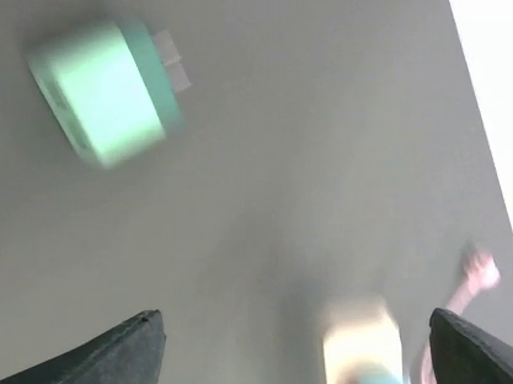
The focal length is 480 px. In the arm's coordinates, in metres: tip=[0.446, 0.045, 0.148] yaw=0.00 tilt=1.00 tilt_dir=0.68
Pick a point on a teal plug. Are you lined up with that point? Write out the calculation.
Teal plug: at (108, 79)
Going straight down, the gripper lands at: (88, 248)
Error right in the picture ≈ 0.004 m
Error up in the picture ≈ 0.075 m
Picture right, in the arm's axes = (cos(yaw), sin(yaw)) = (cos(0.00), sin(0.00)) = (1.000, 0.000)
Picture up, in the arm's axes = (-sin(yaw), cos(yaw)) = (0.000, 1.000)
Move = error right * picture right + error up * picture up = 0.004 * (1.000, 0.000) + 0.075 * (0.000, 1.000) = (0.004, 0.075) m
New position = tip + move = (0.446, 0.045) + (0.004, 0.075) = (0.450, 0.120) m
Distance to move = sqrt(0.004^2 + 0.075^2) = 0.075 m
Lined up (within 0.02 m)? 0.075 >= 0.02, so no
